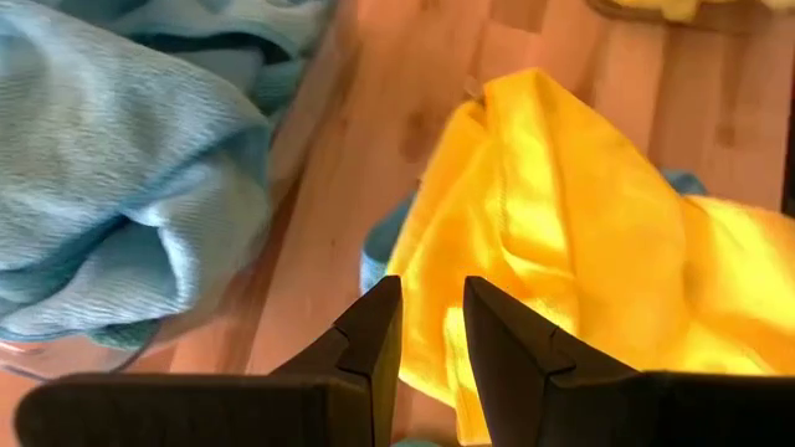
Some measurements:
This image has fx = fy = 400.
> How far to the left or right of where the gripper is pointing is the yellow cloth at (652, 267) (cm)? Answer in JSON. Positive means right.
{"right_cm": 13.1}
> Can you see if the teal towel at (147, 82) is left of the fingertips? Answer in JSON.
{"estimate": true}
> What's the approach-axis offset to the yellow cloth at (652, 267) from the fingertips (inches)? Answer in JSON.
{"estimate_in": 4.2}
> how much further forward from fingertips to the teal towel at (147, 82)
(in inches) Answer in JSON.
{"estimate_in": 1.5}
